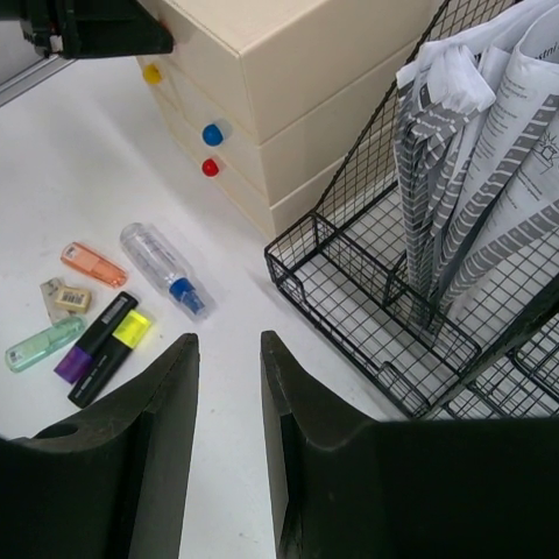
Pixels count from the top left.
1. How far does the camera sit from the yellow knob near column 151, row 73? No need to be exact.
444 millimetres
2. How far does the camera sit from the blue knob near column 212, row 134? No need to be exact.
402 millimetres
3. For alignment with the blue knob near column 212, row 134, what lateral step should the arm take? No need to be exact.
22 millimetres to the left
4. If you want to line up with the yellow knob near column 151, row 73, is it a left or a right move?
left
